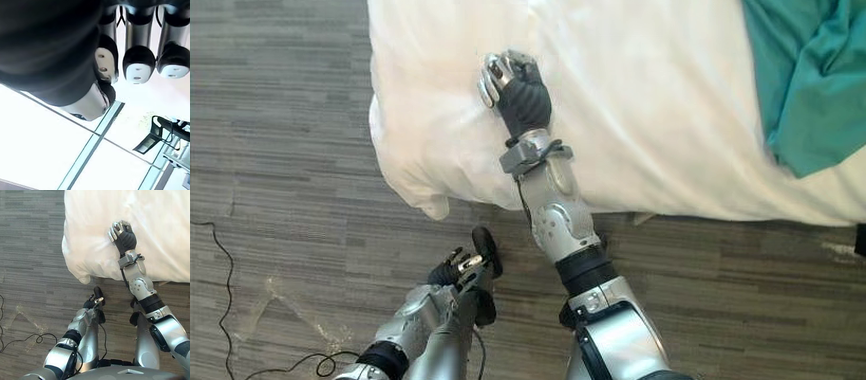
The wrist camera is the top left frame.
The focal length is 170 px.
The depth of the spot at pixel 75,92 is 7.7 centimeters.
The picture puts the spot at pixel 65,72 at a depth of 6.5 centimeters.
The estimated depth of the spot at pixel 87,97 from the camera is 8.5 centimeters.
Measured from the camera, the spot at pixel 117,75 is 10.8 centimeters away.
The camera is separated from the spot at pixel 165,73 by 10.1 centimeters.
